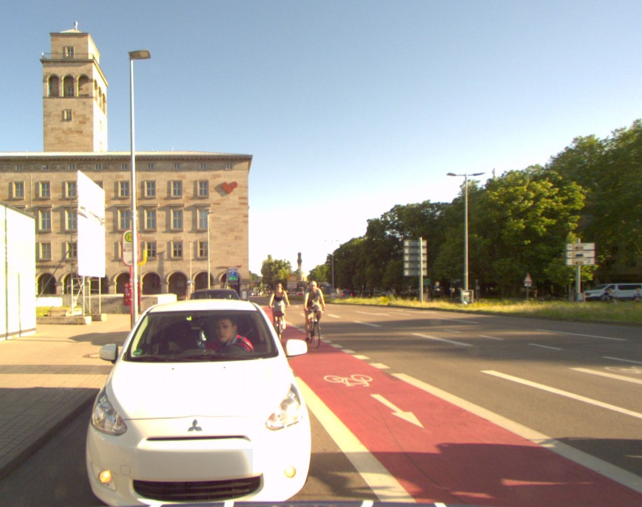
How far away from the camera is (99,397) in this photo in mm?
2753

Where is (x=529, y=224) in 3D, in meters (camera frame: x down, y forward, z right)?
(-3.08, 57.58, 24.07)

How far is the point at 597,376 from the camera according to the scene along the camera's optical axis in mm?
8257

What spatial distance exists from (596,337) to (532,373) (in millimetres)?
6422

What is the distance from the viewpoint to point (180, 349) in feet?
14.5

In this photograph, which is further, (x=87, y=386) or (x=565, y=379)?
(x=565, y=379)

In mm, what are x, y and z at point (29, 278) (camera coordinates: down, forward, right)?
(756, 12266, -10028)

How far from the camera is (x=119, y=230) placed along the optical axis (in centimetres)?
5146

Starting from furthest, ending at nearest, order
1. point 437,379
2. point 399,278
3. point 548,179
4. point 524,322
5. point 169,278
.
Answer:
1. point 399,278
2. point 548,179
3. point 169,278
4. point 524,322
5. point 437,379

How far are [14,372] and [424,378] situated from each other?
7.85 metres

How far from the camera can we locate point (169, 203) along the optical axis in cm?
5343

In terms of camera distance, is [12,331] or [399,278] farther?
[399,278]

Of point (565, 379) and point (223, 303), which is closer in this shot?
point (565, 379)

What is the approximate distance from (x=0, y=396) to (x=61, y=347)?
5.73m

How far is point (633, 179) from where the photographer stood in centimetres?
6742

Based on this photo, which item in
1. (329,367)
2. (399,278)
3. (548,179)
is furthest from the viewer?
(399,278)

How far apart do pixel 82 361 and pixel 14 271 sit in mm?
5441

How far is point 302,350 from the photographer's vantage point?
36.5 feet

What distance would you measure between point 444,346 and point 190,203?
158 feet

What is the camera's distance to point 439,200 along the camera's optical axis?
273 feet

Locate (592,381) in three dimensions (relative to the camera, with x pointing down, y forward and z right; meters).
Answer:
(2.19, 7.85, 4.35)

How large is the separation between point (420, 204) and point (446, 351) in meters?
71.3

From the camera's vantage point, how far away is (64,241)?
4949 centimetres
